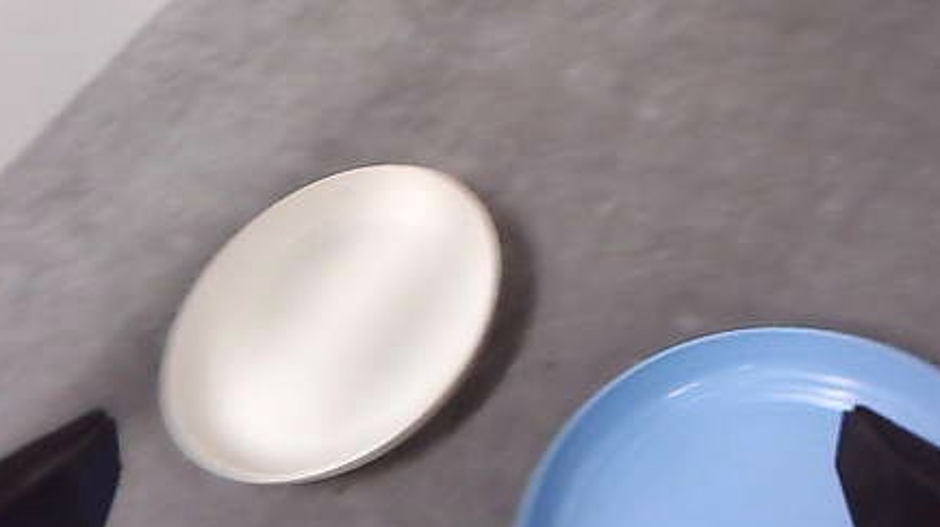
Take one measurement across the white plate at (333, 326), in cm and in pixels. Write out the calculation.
True size ≈ 20.1 cm
Edge pixels: (195, 461), (468, 188)
Size in the image = √((468 − 195)² + (461 − 188)²) = 386 px
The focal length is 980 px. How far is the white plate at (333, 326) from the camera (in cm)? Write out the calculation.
Depth = focal length × true size ÷ size in the image = 980 × 20.1 ÷ 386 = 51.0 cm
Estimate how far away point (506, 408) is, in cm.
46.5
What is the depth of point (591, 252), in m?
0.505
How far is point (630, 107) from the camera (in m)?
0.561
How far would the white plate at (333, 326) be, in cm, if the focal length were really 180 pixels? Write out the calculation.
Depth = focal length × true size ÷ size in the image = 180 × 20.1 ÷ 386 = 9.4 cm
